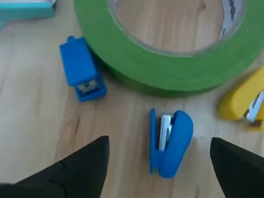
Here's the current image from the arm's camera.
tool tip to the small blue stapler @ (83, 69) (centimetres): 5.9
